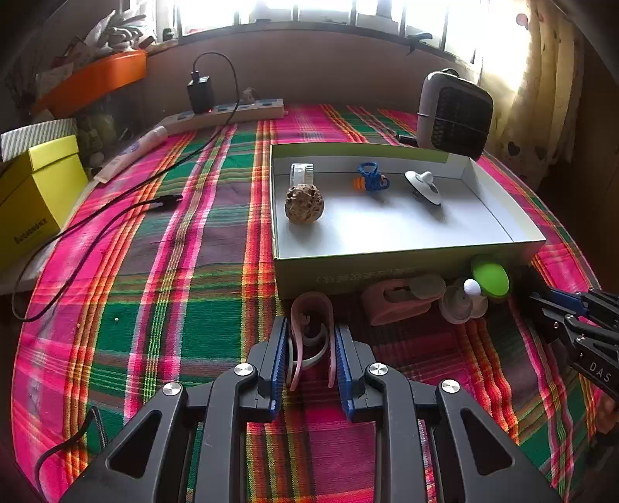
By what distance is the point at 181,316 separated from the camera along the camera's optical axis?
0.130m

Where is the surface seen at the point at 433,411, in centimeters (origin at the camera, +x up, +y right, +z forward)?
(-5.0, 4.2, 6.2)

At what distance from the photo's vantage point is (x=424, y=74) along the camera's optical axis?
1.443 ft

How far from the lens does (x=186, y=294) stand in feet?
0.460

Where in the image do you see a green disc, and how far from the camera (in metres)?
(489,277), 0.118 metres

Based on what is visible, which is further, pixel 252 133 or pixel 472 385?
pixel 252 133

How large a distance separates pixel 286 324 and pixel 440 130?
32.1cm

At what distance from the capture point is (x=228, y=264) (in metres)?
0.156

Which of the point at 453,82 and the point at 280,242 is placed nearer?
the point at 280,242

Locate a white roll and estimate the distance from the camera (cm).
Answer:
(301, 172), 18.6 cm

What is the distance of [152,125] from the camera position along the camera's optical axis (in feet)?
1.374

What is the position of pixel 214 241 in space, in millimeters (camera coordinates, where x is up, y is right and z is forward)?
(16, -71, 169)

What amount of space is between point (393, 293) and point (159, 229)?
0.191m

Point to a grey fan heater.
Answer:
(455, 115)

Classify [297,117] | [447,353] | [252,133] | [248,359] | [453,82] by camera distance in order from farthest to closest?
[297,117] → [252,133] → [453,82] → [447,353] → [248,359]

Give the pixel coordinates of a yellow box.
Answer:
[35, 197]

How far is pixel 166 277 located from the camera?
14.7 cm

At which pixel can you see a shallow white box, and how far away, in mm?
(406, 257), 121 mm

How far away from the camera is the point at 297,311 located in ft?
0.390

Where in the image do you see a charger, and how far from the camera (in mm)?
(201, 95), 319 mm

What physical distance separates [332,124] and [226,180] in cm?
23.4

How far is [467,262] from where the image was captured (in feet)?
0.441

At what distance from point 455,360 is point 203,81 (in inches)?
19.85
